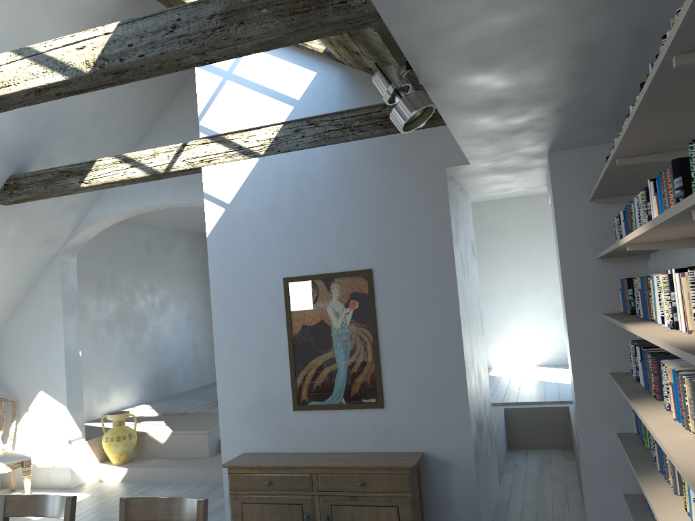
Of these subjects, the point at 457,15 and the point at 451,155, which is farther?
the point at 451,155

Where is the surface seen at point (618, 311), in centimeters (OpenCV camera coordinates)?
(181, 34, 403)

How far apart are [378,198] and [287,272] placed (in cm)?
93

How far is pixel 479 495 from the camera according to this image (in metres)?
4.33

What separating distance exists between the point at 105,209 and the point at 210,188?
2.49m

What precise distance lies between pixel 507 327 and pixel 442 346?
6438mm

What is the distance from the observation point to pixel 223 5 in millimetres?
2812

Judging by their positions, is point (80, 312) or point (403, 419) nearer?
point (403, 419)

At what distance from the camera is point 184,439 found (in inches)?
287

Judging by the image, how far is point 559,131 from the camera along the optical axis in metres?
3.66

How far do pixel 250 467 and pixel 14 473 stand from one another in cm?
439

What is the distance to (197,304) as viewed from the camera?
38.2 feet

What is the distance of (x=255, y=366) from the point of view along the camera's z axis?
4.84 metres

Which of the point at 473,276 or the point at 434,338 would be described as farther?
the point at 473,276

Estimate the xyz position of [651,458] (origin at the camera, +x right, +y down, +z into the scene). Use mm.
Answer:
(1699, 1107, 3367)

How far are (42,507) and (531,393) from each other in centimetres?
605

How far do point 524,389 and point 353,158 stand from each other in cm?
475

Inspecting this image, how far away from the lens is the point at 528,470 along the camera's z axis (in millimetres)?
6113

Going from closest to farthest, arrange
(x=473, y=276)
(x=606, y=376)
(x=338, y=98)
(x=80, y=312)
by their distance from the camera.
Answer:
1. (x=606, y=376)
2. (x=338, y=98)
3. (x=473, y=276)
4. (x=80, y=312)

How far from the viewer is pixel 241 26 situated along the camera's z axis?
9.12ft

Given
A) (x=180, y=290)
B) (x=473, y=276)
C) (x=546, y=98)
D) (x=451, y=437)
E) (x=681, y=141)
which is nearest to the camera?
(x=681, y=141)

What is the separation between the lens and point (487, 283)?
34.7 ft

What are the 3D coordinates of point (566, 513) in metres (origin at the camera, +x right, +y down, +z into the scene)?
(1.77, 2.05, 4.86)
